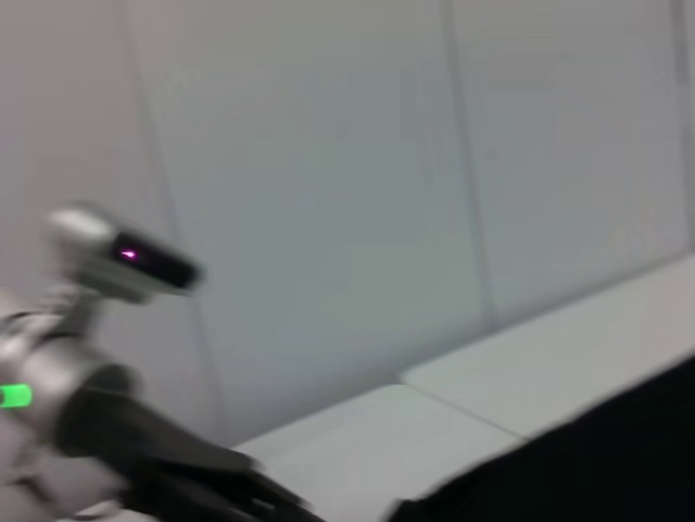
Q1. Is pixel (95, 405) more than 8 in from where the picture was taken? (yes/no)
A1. yes

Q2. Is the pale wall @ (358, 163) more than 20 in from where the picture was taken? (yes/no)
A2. yes

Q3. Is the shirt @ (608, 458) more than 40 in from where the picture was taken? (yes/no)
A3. no

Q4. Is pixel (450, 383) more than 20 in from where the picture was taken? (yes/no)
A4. yes

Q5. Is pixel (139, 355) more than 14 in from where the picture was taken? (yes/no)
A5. yes

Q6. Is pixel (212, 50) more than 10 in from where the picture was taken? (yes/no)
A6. yes

